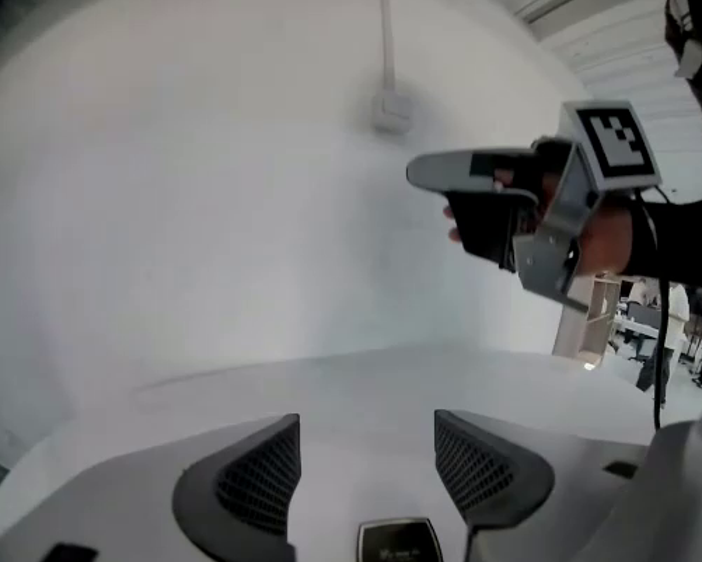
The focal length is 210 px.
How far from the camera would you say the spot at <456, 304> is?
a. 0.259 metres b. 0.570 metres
b. 0.570 metres
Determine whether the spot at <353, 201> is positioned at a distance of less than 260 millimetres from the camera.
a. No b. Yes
a. No
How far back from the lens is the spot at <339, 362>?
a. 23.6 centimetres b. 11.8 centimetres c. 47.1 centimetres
c. 47.1 centimetres
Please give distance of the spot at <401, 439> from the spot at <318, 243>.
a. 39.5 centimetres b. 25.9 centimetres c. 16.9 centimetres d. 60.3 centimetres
a. 39.5 centimetres
